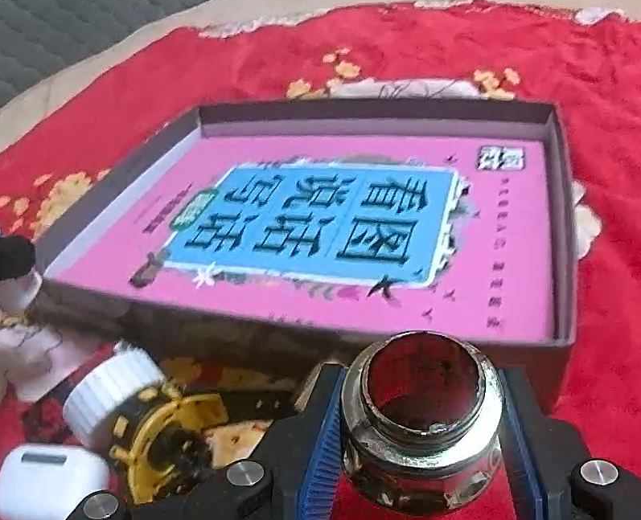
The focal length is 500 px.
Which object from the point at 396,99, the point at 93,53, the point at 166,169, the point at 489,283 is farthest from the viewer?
the point at 93,53

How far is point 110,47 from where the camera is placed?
36.72 inches

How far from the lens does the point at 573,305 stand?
16.3 cm

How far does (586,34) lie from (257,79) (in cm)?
39.3

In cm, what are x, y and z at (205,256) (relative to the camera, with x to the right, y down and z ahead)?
(-6.8, -0.2, 28.6)

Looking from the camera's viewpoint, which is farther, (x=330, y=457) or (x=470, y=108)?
(x=470, y=108)

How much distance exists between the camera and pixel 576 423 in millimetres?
165

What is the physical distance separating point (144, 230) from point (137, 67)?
1.458ft

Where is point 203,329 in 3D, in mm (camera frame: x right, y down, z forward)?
(-52, 30, 212)

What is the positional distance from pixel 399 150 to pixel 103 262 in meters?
0.22

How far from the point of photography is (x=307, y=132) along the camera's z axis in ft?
1.28

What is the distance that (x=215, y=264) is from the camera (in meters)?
0.28

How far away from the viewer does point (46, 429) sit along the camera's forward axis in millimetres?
208

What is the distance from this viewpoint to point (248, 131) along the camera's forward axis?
0.41m

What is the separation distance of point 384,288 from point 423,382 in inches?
5.44

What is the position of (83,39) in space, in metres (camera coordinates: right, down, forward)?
(-0.507, -0.432, 0.863)

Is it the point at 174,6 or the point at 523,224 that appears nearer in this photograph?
the point at 523,224

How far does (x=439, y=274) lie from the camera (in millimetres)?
237

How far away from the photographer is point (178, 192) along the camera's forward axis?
1.166ft

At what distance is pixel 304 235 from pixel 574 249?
5.87 inches

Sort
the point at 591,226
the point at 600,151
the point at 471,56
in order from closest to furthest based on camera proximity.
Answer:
the point at 591,226 < the point at 600,151 < the point at 471,56

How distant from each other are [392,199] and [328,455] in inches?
8.65

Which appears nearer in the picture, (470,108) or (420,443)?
(420,443)
